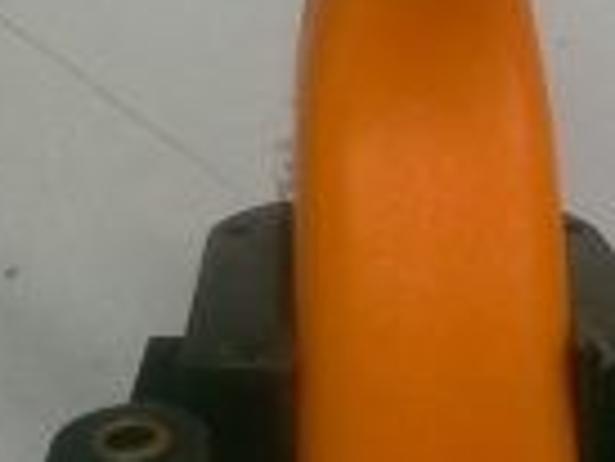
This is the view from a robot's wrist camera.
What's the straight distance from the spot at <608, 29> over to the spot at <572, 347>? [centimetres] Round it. They're about 18 centimetres apart.
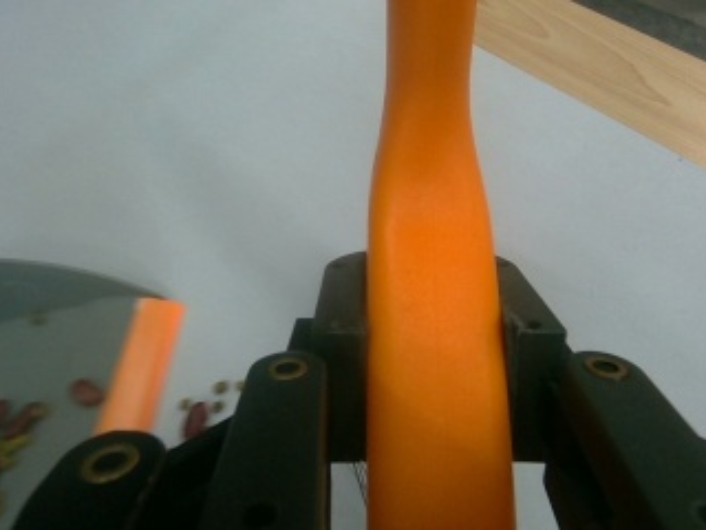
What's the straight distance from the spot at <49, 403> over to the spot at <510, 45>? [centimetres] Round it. They're about 31 centimetres apart.
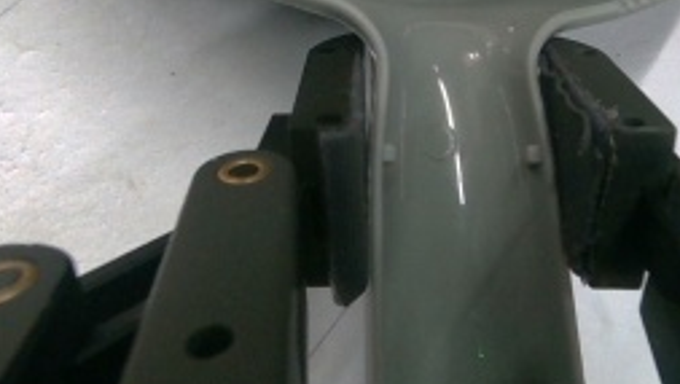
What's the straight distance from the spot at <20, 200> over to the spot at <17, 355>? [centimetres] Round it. They're about 8 centimetres apart.
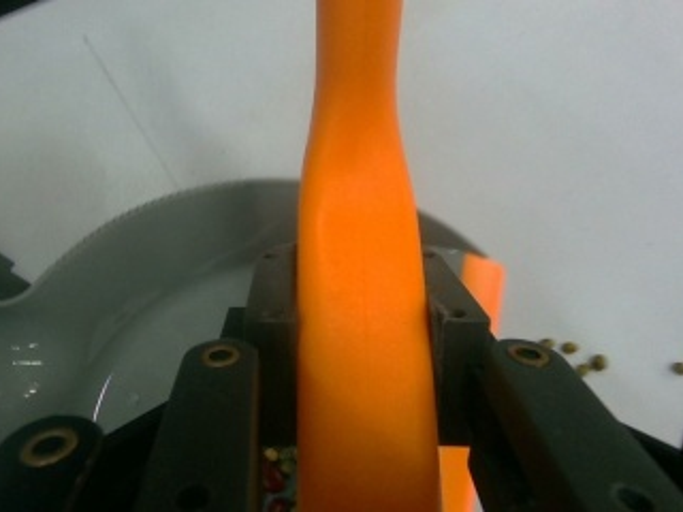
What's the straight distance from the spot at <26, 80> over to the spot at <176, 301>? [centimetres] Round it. They're about 17 centimetres apart.
